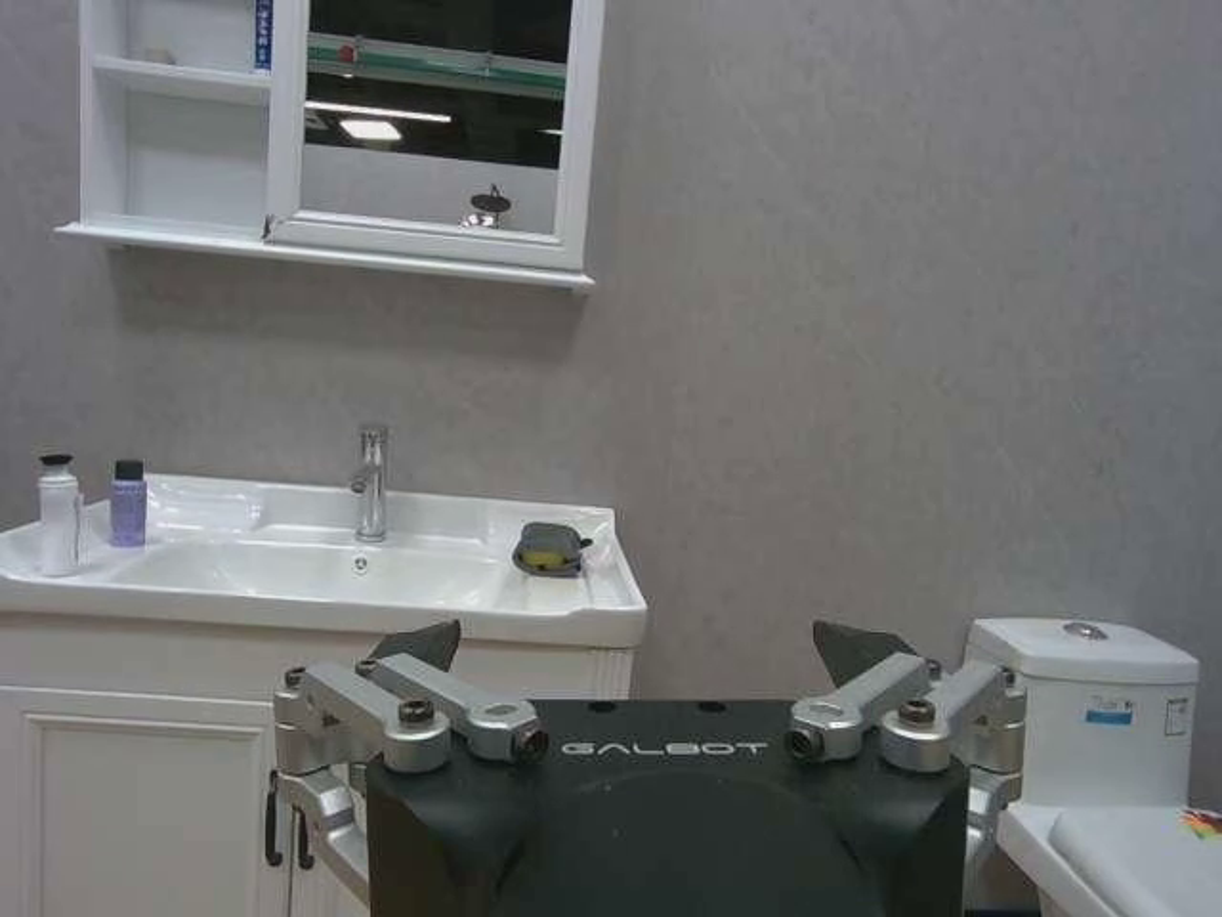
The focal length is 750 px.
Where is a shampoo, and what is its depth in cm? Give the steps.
Location: (126, 501)
Edge pixels: (127, 461), (127, 547)
Span in pixels = 547 - 461 = 86 px
Real span ≈ 12.6 cm
Depth = focal length * real span / span in pixels = 750 * 12.6 / 86 = 109.9 cm
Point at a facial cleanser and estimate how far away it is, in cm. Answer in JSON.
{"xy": [58, 518], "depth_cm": 89.9}
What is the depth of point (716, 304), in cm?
128.3
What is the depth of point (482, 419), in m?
1.287
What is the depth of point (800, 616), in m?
1.377
